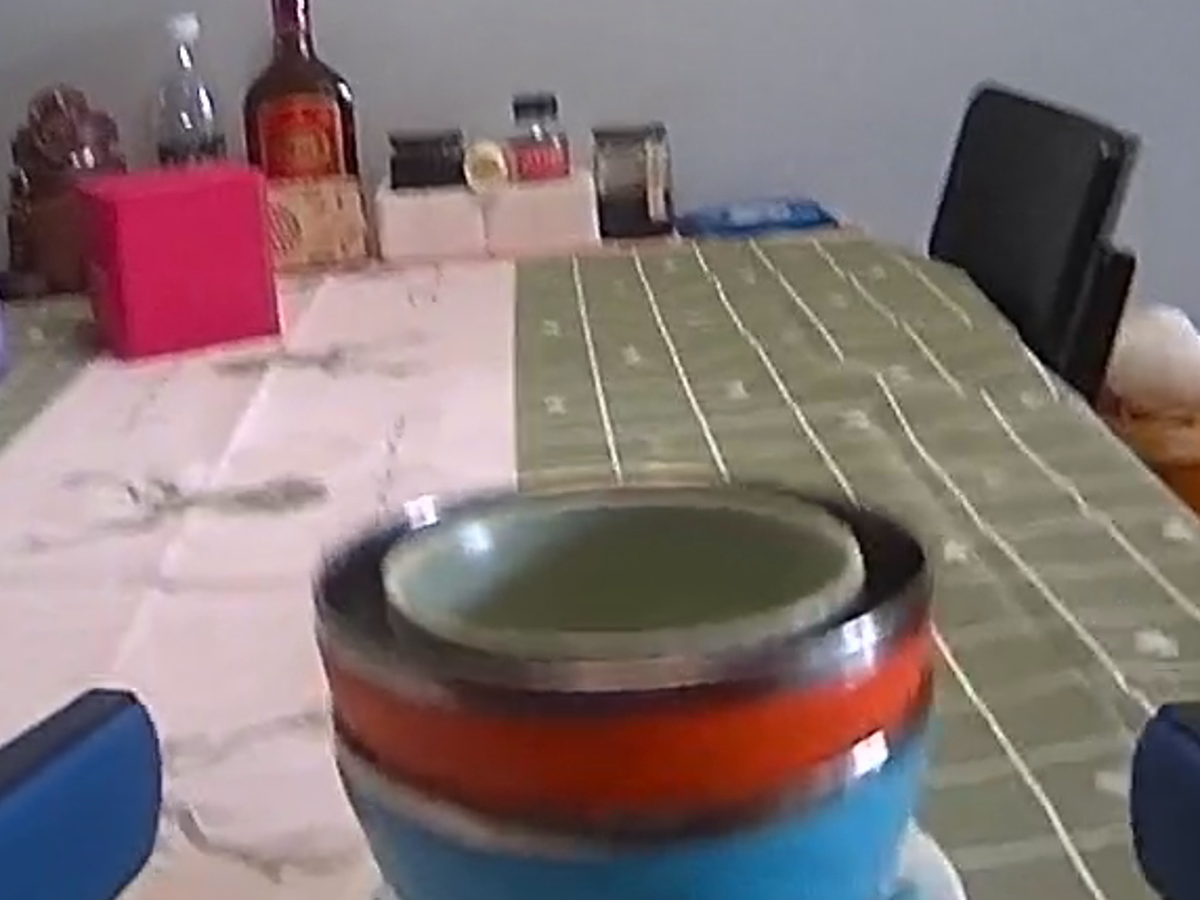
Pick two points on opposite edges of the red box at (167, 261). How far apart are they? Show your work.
True span ~ 12.8 cm
Edges: (91, 271), (270, 249)
Span in the image = sqrt((270 - 91)**2 + (271 - 249)**2) = 180 px
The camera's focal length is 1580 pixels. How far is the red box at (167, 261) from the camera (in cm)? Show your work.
Distance = focal length * true span / span in the image = 1580 * 12.8 / 180 = 112.4 cm
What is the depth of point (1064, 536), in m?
0.641
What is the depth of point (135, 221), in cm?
103.0
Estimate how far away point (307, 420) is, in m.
0.876
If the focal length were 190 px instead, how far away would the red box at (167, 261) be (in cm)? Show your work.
Distance = focal length * true span / span in the image = 190 * 12.8 / 180 = 13.5 cm
